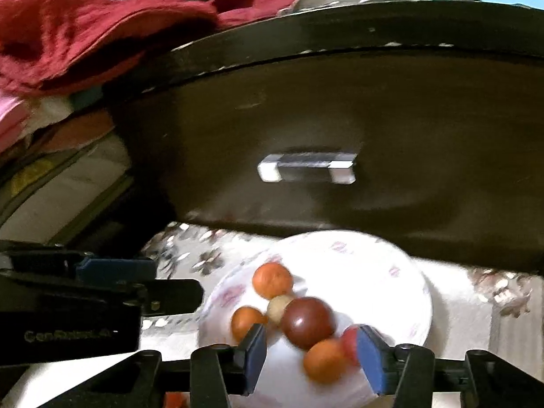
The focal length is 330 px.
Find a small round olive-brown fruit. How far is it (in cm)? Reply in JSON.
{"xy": [309, 319], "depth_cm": 22.6}
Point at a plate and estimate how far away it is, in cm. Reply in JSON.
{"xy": [368, 279], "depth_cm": 28.0}
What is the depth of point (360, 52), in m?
0.207
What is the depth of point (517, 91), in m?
0.177
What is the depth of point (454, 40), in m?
0.172
